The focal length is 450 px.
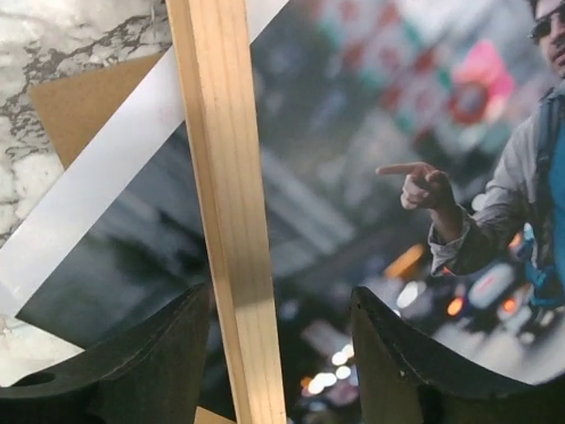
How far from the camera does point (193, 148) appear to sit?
147 millimetres

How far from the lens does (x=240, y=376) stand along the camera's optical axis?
17.2cm

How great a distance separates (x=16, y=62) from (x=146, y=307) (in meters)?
0.091

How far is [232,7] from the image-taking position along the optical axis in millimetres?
122

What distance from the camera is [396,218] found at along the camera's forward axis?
184 millimetres

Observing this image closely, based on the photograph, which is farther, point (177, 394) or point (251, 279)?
point (251, 279)

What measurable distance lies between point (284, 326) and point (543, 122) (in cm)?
13.9

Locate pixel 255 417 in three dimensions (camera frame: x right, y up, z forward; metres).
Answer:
(-0.011, -0.083, 0.176)

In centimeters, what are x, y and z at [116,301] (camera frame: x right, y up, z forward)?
(-6.1, -3.3, 16.6)

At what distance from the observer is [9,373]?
170mm

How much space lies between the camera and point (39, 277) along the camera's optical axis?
0.156 meters

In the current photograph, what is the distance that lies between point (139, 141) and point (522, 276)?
18.9 centimetres

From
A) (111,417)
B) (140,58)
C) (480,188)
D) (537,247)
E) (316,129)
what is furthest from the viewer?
(537,247)

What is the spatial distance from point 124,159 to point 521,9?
0.150m

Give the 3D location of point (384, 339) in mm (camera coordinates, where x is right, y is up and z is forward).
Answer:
(22, -27, 94)

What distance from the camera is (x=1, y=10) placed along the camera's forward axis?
129 mm

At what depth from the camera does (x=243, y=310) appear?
0.155 metres

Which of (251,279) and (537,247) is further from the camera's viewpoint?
(537,247)

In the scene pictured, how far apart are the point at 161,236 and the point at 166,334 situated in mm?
65

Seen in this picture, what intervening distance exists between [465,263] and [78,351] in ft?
0.560

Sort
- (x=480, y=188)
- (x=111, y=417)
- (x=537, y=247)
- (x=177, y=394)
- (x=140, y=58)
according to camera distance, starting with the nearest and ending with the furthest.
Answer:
(x=111, y=417) → (x=177, y=394) → (x=140, y=58) → (x=480, y=188) → (x=537, y=247)

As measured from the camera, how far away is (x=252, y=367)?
166 millimetres

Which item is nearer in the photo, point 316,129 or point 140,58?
point 140,58
